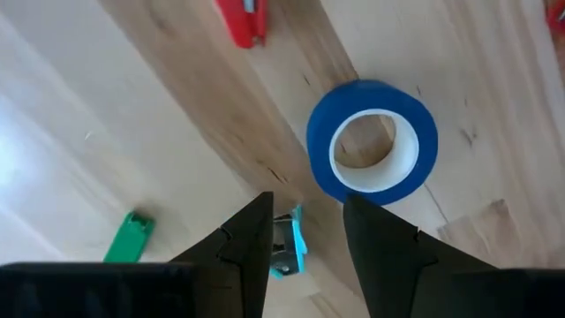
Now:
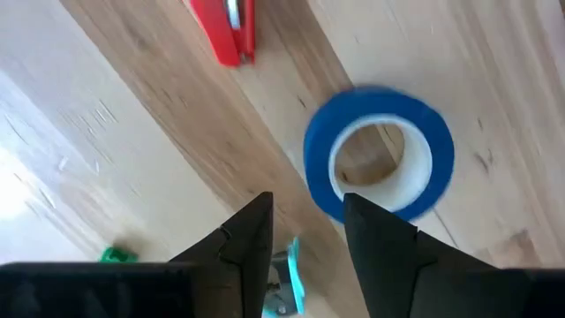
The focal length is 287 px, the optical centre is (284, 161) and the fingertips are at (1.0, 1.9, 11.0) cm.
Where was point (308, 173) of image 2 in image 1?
[310, 154]
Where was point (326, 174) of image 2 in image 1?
[326, 157]
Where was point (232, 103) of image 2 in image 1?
[243, 81]
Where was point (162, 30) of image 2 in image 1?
[181, 12]
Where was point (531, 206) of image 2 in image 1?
[508, 177]
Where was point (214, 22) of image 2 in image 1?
[230, 6]
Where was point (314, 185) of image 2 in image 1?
[316, 166]
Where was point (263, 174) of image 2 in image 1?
[270, 146]
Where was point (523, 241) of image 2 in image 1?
[501, 208]
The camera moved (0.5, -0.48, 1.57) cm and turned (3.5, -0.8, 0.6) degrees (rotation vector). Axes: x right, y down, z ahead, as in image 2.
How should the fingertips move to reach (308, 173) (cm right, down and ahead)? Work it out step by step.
Match in image 1: (310, 154)
Lens distortion: small
With the camera's turn undone = (310, 154) rotated by (-3.5, 0.8, -0.6) degrees = (314, 171)
Shift in x = 314 − 308 = 6 px, too small to triangulate
Depth by eye ≈ 12.1 cm
Right of the camera = (x − centre x) × depth ÷ focal length = (308 − 284) × 12.1 ÷ 287 = 1.0 cm
Down from the camera = (y − centre y) × depth ÷ focal length = (173 − 161) × 12.1 ÷ 287 = 0.5 cm
Offset = (right, down, depth) − fingertips = (1.0, 0.5, 12.1) − (1.0, 1.9, 11.0) = (0.0, -1.4, 1.1) cm
If I closed now, would that point be between the fingertips? no
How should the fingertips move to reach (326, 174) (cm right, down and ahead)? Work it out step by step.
Match in image 1: (326, 157)
Lens distortion: small
With the camera's turn undone = (326, 157) rotated by (-3.5, 0.8, -0.6) degrees = (330, 174)
Shift in x = 330 − 326 = 4 px, too small to triangulate
Depth by eye ≈ 12.1 cm
Right of the camera = (x − centre x) × depth ÷ focal length = (326 − 284) × 12.1 ÷ 287 = 1.8 cm
Down from the camera = (y − centre y) × depth ÷ focal length = (174 − 161) × 12.1 ÷ 287 = 0.5 cm
Offset = (right, down, depth) − fingertips = (1.8, 0.5, 12.1) − (1.0, 1.9, 11.0) = (0.8, -1.4, 1.1) cm
If I closed now, would that point be between the fingertips? no
